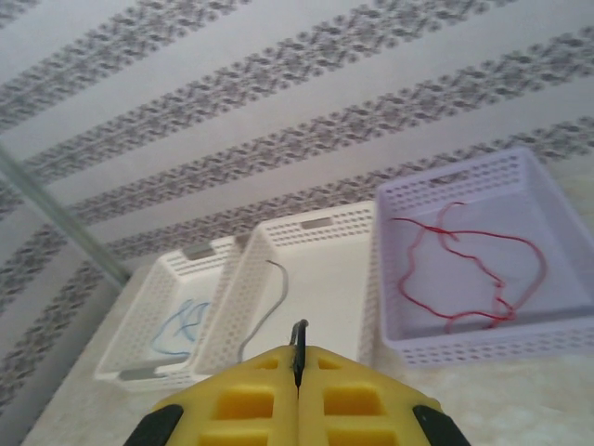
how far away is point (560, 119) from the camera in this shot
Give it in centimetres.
Roughly 55.5 centimetres.
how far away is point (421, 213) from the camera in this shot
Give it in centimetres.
Roughly 68.2 centimetres.
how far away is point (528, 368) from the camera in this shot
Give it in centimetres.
Roughly 42.3 centimetres.
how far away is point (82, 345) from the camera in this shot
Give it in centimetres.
Roughly 89.3 centimetres.
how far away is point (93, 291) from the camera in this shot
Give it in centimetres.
Roughly 95.1 centimetres.
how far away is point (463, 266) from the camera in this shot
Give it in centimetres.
Roughly 56.3 centimetres.
